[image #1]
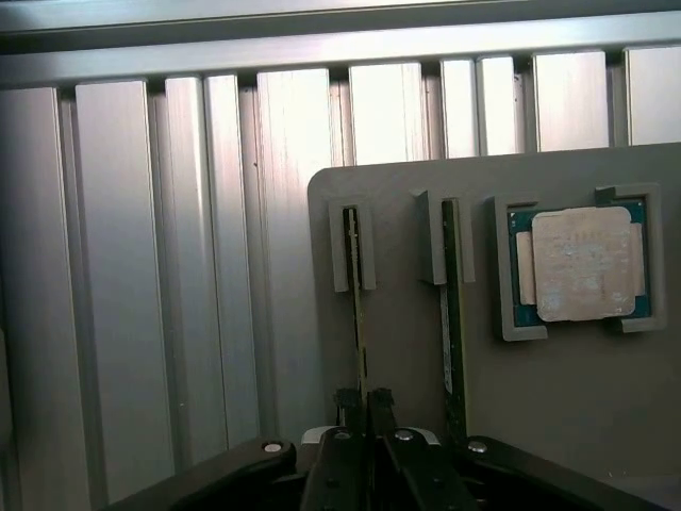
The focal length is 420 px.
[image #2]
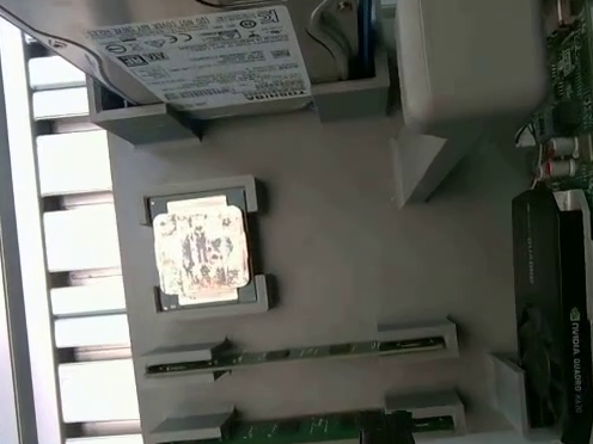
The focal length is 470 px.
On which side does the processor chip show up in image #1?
right
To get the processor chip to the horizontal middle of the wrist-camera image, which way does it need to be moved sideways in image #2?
right
